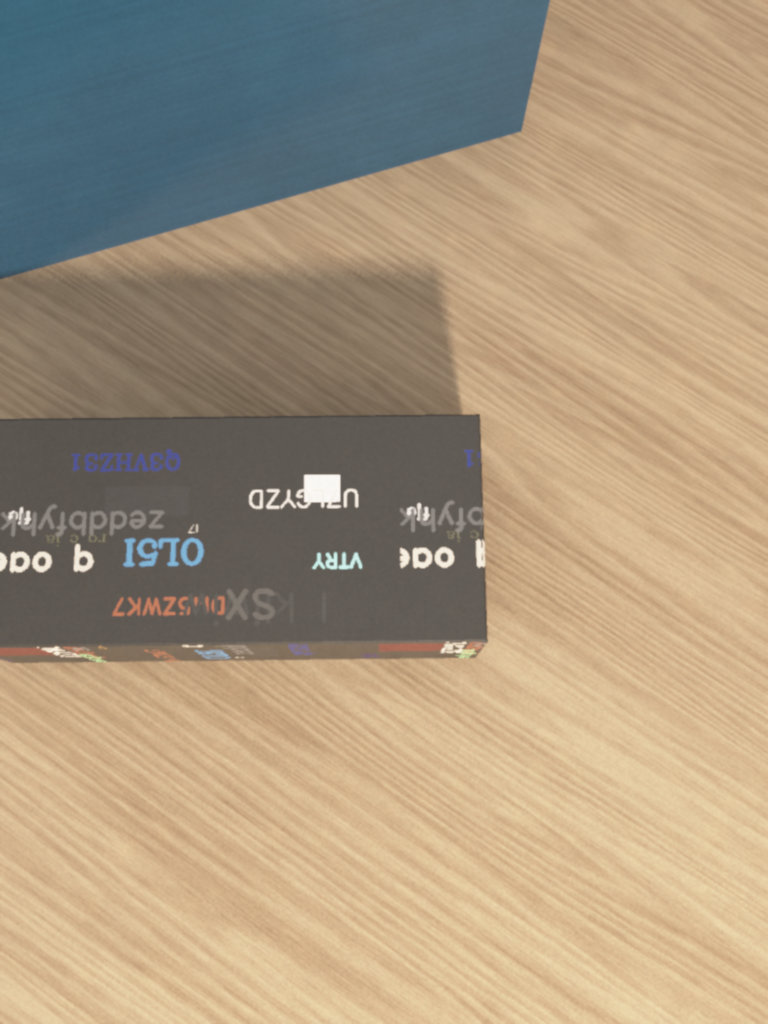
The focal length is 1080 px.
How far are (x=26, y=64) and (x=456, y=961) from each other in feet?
1.058

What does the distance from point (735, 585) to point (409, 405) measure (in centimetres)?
14.1

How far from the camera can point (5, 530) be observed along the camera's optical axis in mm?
358

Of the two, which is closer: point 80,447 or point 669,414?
point 80,447

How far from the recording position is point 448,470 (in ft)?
1.193

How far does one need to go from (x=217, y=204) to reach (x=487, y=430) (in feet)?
0.461

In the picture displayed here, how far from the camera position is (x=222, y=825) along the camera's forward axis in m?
0.384

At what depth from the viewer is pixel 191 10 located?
325 mm

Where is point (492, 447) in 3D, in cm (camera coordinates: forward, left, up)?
(41.7, -4.2, 2.5)

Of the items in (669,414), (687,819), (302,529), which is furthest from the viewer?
(669,414)

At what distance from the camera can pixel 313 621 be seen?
351 millimetres

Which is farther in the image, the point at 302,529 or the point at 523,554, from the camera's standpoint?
the point at 523,554

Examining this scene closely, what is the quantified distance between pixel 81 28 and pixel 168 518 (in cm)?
15.1

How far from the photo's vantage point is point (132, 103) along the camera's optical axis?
0.357 metres

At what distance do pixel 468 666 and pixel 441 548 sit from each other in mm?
61

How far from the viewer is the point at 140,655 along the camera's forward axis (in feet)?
1.237

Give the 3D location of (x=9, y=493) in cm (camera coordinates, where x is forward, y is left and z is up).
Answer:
(36.1, 12.5, 0.6)

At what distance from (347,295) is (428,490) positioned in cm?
11.0

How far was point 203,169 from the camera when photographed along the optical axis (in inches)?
15.95

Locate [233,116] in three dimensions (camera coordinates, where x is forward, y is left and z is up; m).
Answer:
(0.380, 0.053, 0.139)

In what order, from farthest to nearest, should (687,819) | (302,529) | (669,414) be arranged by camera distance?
(669,414), (687,819), (302,529)

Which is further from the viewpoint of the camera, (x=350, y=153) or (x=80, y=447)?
(x=350, y=153)

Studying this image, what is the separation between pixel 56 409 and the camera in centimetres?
42.1
